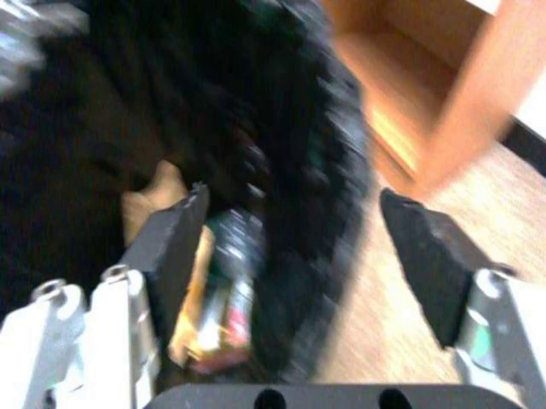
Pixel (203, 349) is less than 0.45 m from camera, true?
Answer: yes
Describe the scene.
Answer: A gripper's two dark-tipped fingers reach in from the bottom of a blurry view. On the left is a large opening lined with shiny black plastic, with some tan and clear or whitish items inside. On the right are a light speckled floor and an orange-brown wooden piece of furniture.
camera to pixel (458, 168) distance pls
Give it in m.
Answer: 0.552
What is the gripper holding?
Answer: The gripper doesn't appear to be holding anything.
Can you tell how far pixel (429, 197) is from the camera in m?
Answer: 0.540
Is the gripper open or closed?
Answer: It's open.
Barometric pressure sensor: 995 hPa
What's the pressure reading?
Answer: The barometric pressure sensor reads 995 hPa.
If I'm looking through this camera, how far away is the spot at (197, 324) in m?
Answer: 0.266
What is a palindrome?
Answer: A palindrome is a word or phrase that reads the same forwards and backwards, such as "level".
